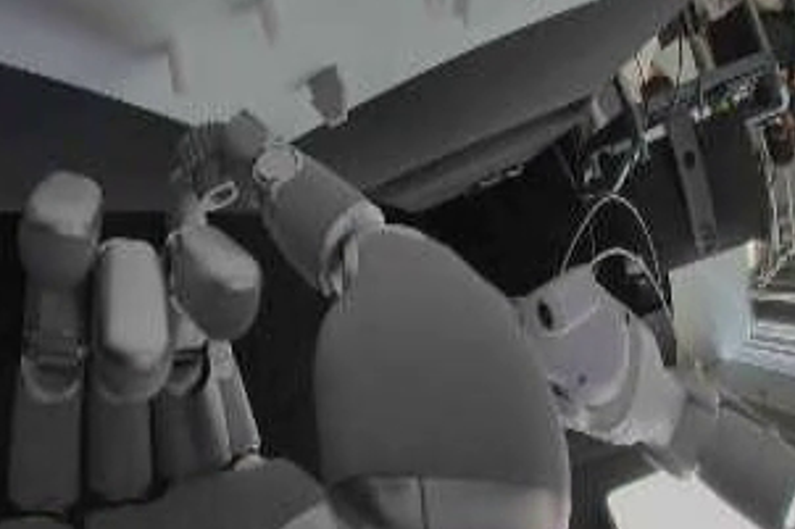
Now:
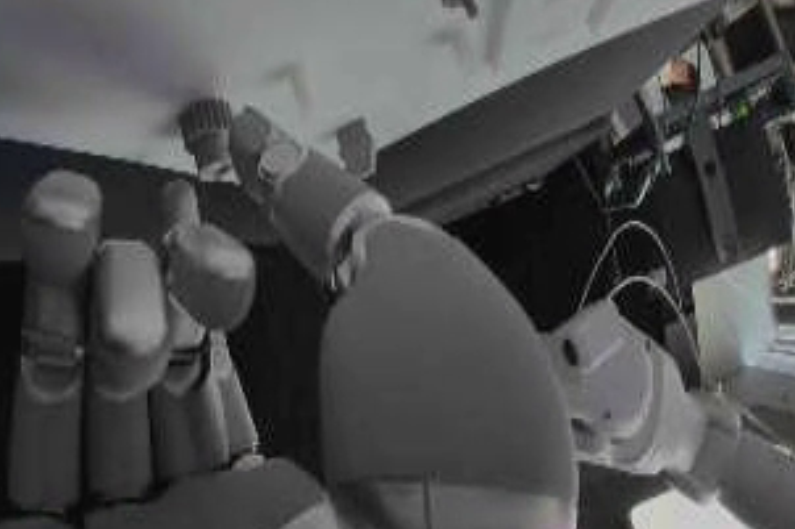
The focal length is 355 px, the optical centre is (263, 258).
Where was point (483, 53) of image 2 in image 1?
[452, 3]
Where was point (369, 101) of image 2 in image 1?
[341, 50]
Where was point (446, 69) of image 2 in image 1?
[416, 18]
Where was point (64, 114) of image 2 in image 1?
[39, 37]
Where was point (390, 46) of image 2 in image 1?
out of view
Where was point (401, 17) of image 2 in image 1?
out of view
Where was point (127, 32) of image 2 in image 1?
out of view
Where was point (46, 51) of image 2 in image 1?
out of view
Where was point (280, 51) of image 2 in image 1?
out of view
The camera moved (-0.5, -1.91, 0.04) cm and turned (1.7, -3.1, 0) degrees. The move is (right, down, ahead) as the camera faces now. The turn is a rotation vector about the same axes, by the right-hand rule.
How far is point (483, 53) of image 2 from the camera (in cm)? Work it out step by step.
In image 1: (452, 3)
Lens distortion: too large to triangulate
Depth by eye ≈ 15.3 cm
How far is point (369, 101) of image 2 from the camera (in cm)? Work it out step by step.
In image 1: (341, 50)
Lens distortion: too large to triangulate
Depth by eye ≈ 17.3 cm
